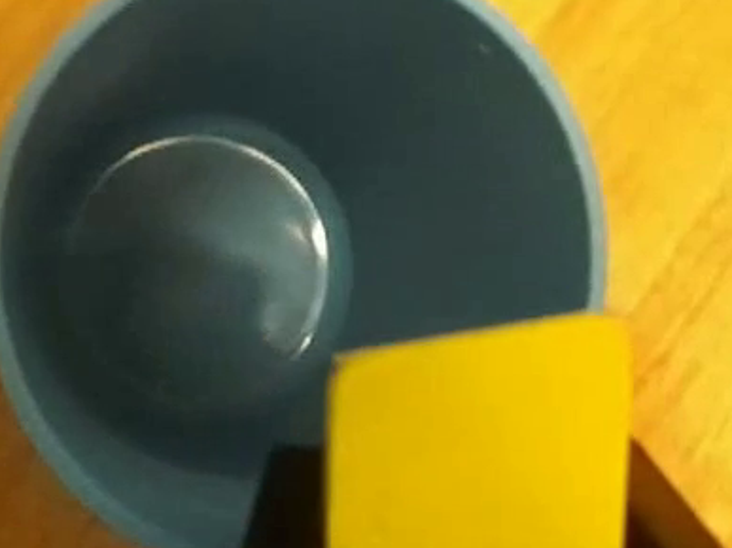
the cup near (464,99) z-depth: 19 centimeters.
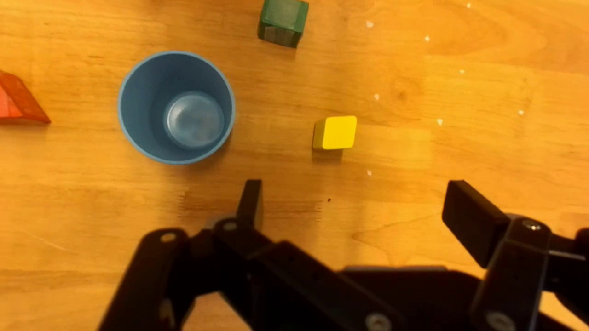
the spot at (247,163) z-depth: 33 centimeters.
